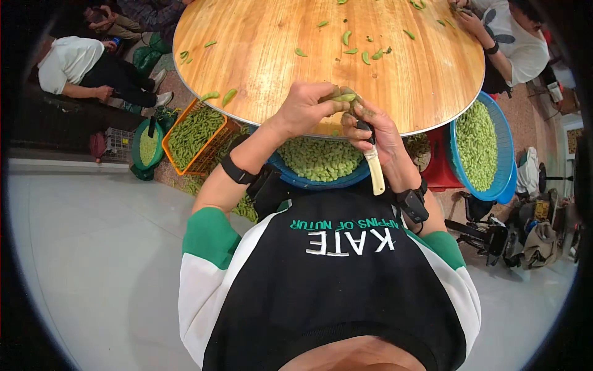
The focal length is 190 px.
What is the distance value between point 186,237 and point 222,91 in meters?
0.332

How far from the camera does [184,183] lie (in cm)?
121.0

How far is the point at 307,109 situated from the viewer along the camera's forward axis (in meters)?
0.255

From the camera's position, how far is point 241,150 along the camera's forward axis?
0.953ft

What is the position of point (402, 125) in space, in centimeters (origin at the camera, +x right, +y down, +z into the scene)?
(21.8, -11.3, 34.7)

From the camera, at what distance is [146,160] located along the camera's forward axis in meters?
1.121

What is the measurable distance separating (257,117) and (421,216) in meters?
0.377

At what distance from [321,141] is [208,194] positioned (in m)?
0.370

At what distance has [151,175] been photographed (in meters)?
1.214

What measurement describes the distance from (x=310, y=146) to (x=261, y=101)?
225mm

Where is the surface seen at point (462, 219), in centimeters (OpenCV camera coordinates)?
(116.6, 28.9, 96.6)

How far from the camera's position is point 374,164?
30.2cm

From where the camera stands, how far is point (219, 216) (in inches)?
11.63

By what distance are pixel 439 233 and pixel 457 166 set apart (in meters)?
0.343

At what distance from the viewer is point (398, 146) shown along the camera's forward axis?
276 millimetres

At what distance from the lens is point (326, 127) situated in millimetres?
364

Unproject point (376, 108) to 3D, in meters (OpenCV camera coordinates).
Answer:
(0.130, -0.118, 0.286)
